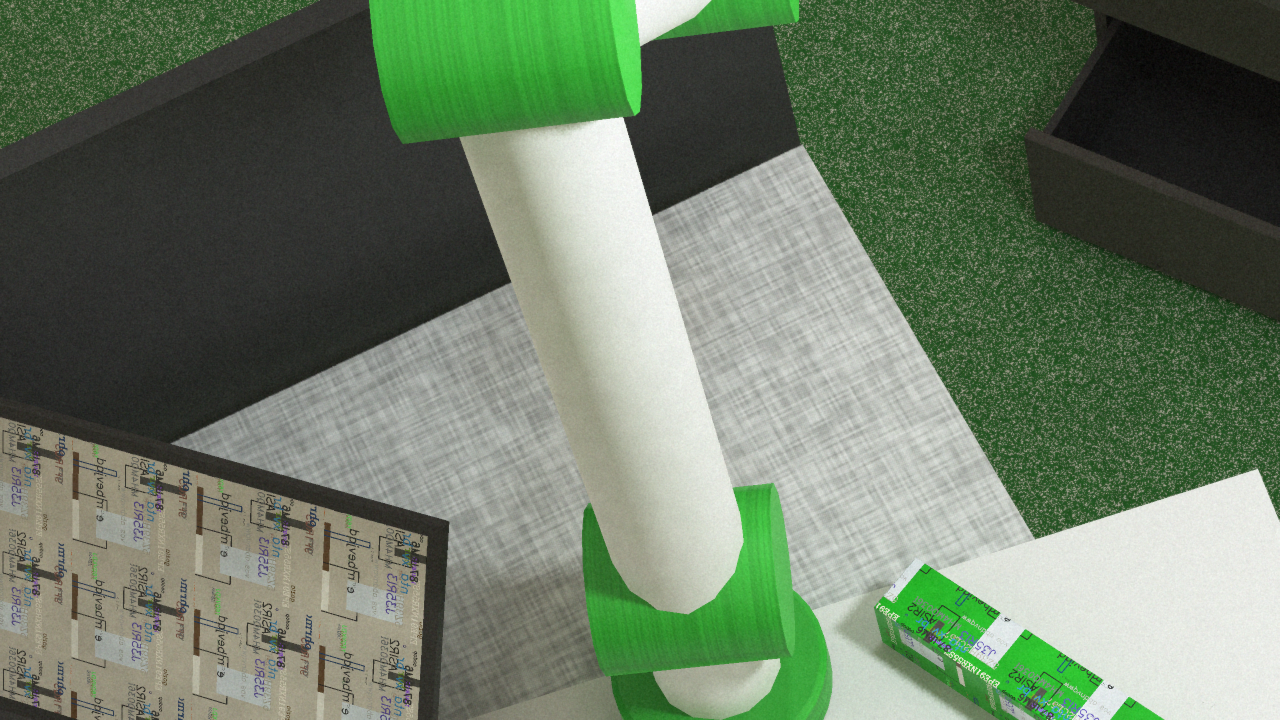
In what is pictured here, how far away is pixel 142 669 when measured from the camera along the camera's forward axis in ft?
7.513

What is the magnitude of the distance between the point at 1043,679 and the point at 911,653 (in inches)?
3.64

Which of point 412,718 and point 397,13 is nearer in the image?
point 397,13

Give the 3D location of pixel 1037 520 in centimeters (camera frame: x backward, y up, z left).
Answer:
(-330.1, -13.5, -33.5)

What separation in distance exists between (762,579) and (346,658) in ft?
0.860

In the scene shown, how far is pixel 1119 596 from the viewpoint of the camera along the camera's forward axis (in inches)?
89.62

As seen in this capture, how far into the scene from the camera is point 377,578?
2.195 meters

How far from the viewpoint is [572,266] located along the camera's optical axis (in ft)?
6.007

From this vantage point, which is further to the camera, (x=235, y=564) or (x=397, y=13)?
(x=235, y=564)

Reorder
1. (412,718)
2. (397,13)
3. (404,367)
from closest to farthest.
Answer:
(397,13) → (412,718) → (404,367)

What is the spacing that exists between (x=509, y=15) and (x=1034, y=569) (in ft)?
2.390

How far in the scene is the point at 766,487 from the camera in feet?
7.076

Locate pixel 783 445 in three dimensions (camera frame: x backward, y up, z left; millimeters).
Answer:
(-2365, -52, -87)

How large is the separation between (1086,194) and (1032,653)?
3.878ft

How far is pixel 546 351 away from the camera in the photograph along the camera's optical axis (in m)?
1.915

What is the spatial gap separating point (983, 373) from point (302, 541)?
4.185 feet

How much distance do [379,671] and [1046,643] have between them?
1.240 feet

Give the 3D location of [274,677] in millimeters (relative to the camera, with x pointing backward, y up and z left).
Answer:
(-2253, -183, 210)

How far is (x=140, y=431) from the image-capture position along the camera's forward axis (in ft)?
8.184

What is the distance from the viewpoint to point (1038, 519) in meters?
3.301

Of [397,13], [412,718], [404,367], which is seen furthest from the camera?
[404,367]

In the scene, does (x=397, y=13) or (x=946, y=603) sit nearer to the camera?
(x=397, y=13)

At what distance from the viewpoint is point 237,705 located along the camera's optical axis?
2.272 metres
